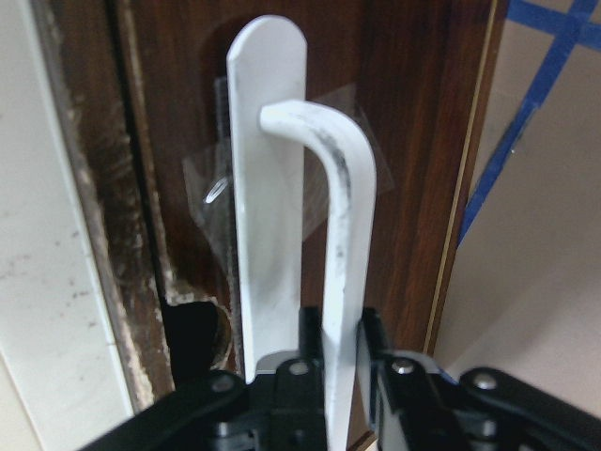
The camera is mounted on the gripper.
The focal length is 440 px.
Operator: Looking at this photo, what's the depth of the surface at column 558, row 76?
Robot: 20.7 cm
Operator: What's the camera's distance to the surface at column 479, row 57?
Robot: 21.2 cm
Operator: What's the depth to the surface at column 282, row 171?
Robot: 13.3 cm
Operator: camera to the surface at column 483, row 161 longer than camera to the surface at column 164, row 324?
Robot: yes
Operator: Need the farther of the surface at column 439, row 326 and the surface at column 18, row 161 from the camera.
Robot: the surface at column 439, row 326
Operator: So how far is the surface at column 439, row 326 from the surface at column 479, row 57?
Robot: 18.3 cm
